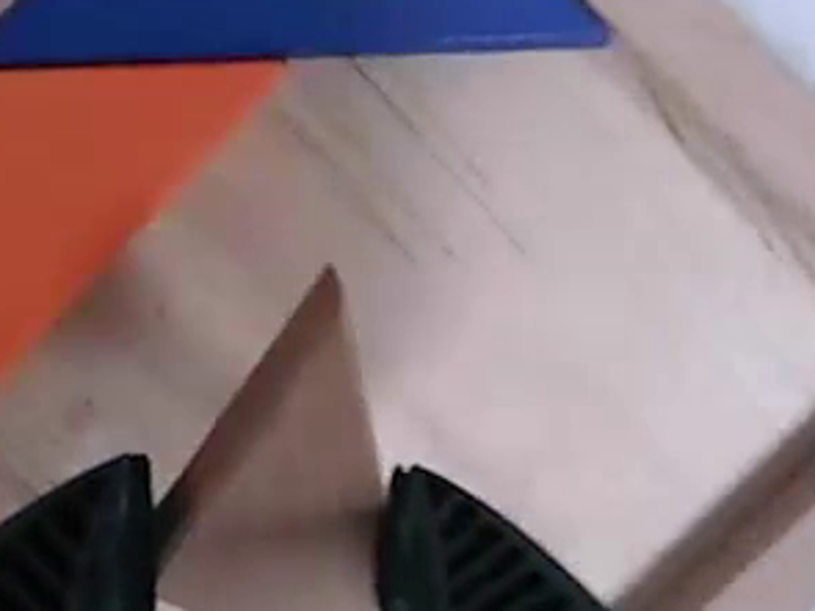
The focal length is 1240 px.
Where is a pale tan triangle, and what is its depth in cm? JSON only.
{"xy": [274, 510], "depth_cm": 11.6}
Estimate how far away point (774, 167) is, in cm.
13.2
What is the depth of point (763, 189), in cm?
13.7
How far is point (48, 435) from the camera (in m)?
0.144
